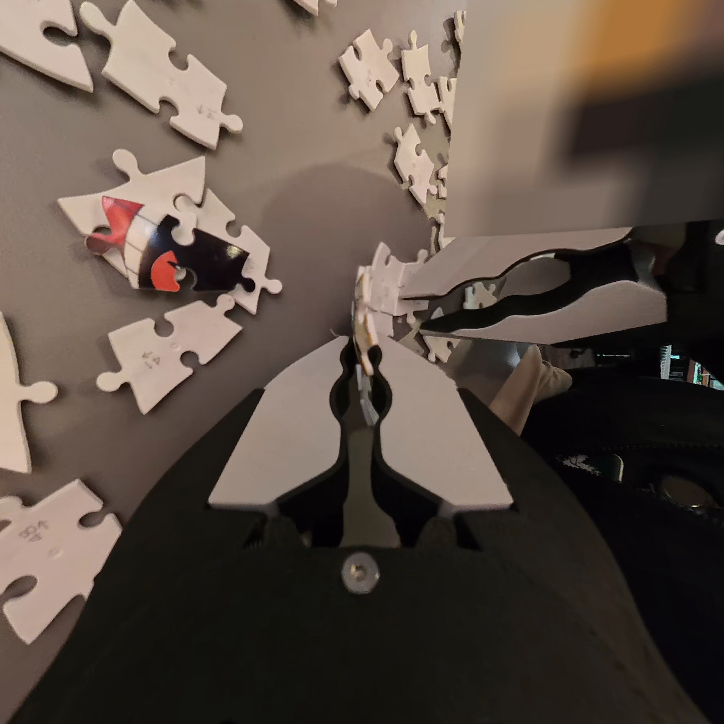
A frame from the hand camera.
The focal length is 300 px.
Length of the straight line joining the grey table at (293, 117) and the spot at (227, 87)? It's about 2.6 centimetres.
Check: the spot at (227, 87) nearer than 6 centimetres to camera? Nope
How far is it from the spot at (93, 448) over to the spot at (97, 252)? They're about 5.6 centimetres apart.
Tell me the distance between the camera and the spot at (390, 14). The spot at (390, 14) sits about 15.6 centimetres away.
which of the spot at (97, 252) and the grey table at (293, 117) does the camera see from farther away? The grey table at (293, 117) is further.
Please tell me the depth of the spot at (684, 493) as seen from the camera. Its depth is about 18.9 centimetres.
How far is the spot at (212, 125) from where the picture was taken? Its depth is about 10.3 centimetres.
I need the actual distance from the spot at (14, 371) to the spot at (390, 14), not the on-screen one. I get 22.2 centimetres.
